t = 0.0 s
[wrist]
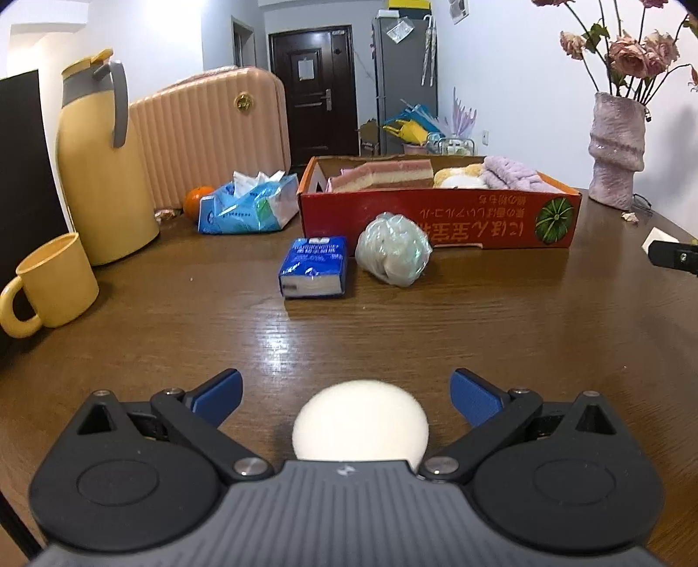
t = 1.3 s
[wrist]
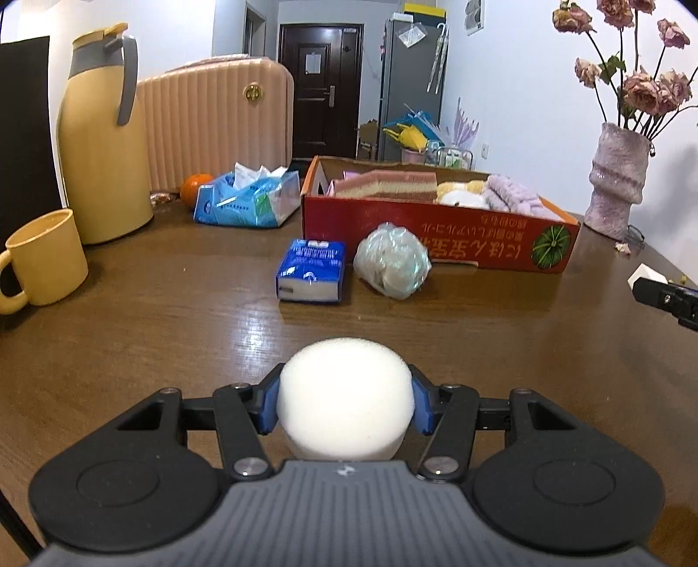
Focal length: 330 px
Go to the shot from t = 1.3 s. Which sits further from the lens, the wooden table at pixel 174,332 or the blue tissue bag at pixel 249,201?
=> the blue tissue bag
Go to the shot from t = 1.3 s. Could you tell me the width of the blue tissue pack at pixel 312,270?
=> 0.055 m
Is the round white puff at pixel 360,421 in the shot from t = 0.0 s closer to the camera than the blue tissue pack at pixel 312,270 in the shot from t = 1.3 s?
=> yep
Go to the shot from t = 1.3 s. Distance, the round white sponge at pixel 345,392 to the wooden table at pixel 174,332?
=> 0.184 m
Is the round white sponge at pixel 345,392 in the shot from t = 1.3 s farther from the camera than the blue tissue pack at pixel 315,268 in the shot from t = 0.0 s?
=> nope
